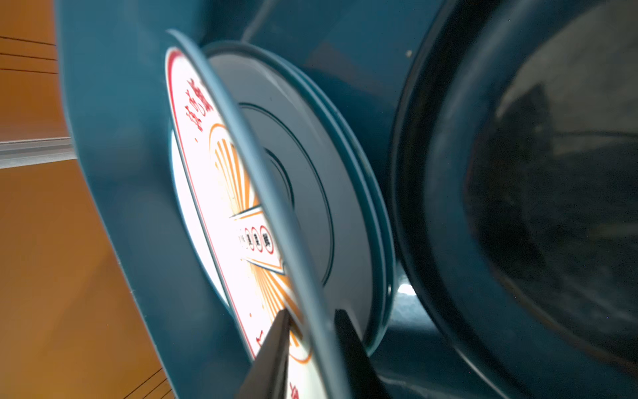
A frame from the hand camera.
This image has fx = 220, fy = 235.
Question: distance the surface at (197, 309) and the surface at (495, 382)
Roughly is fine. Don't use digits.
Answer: eight inches

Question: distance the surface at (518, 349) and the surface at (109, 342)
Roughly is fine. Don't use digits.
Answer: thirty-three inches

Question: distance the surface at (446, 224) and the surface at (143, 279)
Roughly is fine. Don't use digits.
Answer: eight inches

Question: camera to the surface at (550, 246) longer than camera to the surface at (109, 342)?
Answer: no

